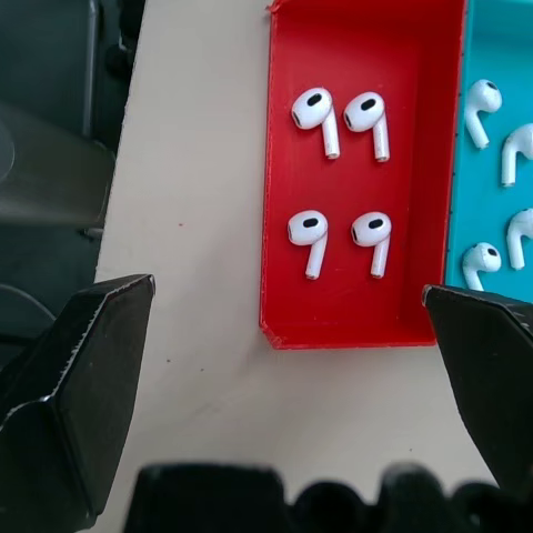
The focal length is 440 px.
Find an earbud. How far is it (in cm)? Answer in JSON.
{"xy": [363, 113], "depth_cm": 19.2}
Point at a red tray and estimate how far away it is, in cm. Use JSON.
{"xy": [393, 49], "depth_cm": 20.1}
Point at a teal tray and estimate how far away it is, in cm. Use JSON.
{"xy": [516, 38], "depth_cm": 20.7}
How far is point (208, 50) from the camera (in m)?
0.191
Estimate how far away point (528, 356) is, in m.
0.068
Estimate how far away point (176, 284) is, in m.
0.196
